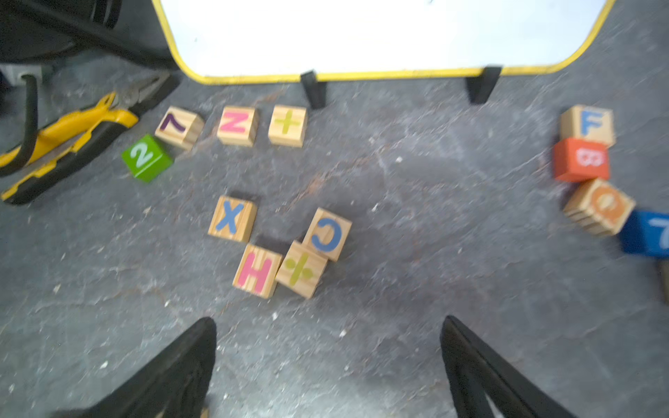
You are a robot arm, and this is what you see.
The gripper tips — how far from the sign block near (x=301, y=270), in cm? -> 8.3 centimetres.
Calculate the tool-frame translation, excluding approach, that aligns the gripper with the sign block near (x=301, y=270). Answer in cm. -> 2.2 centimetres to the left, then 3.3 centimetres down.
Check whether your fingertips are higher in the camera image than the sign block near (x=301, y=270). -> No.
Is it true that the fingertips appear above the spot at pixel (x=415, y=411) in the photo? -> Yes.
